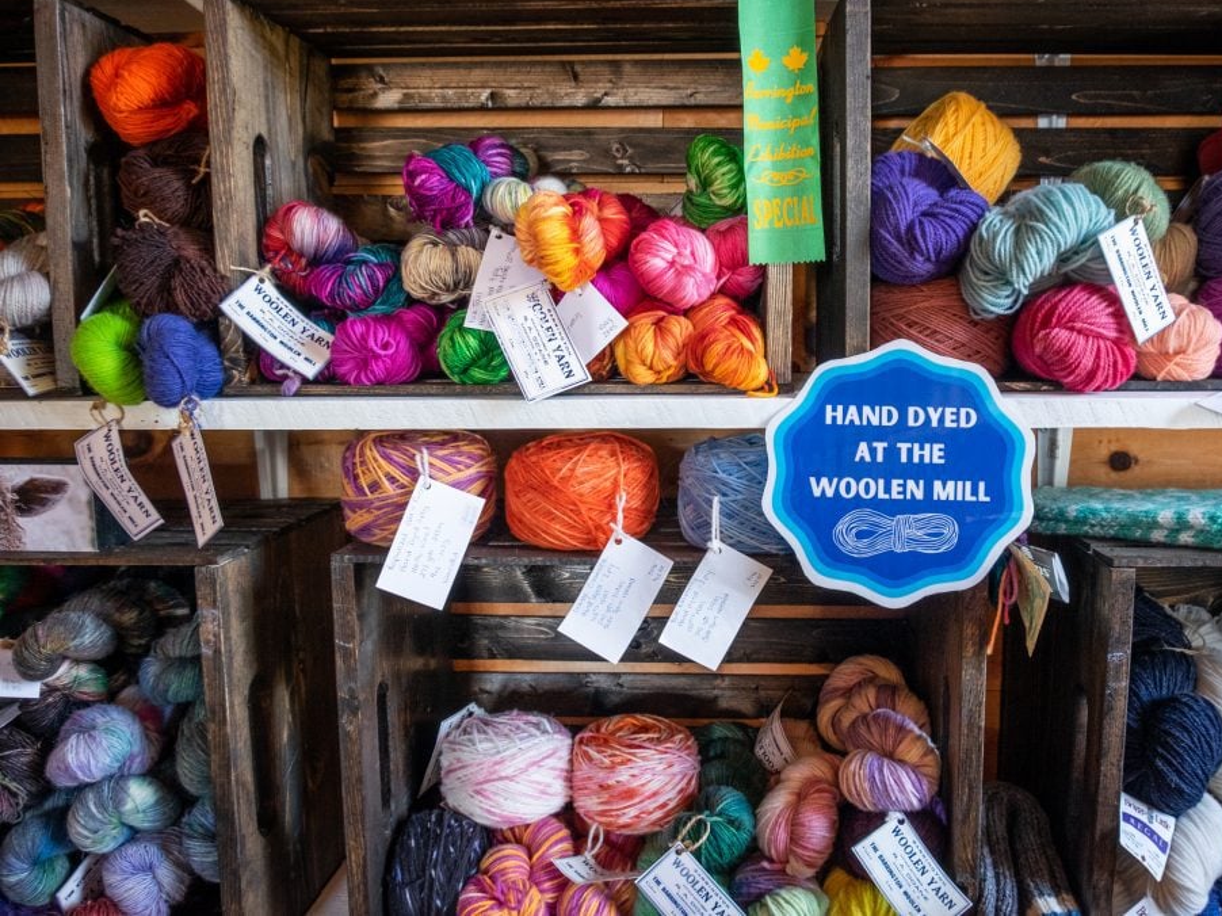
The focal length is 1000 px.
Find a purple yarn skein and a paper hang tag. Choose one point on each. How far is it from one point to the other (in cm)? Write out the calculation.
Purple yarn skein: at (919, 218), depth: about 74.0 cm
Paper hang tag: at (1137, 278), depth: about 72.1 cm
Gap across the image: about 16.1 cm
Depth gap = 74.0 - 72.1 = 1.9 cm
Total distance = sqrt(gap across the image^2 + depth gap^2) = sqrt(16.1^2 + 1.9^2) = 16.2 cm
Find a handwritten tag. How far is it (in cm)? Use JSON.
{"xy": [430, 544], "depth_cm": 78.2}
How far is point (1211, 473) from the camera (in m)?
0.993
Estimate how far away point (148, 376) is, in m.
0.763
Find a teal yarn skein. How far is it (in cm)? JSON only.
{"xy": [1031, 245], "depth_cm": 70.8}
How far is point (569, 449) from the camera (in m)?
0.794
